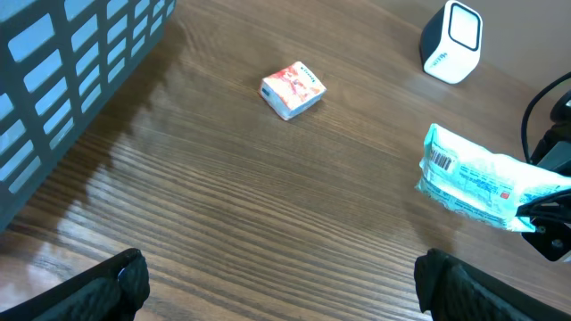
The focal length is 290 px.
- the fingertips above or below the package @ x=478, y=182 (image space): Below.
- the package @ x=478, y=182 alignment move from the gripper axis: Right by 16.8 centimetres / down by 5.4 centimetres.
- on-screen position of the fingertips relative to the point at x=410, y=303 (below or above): Above.
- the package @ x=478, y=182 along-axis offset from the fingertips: 14.6 centimetres.
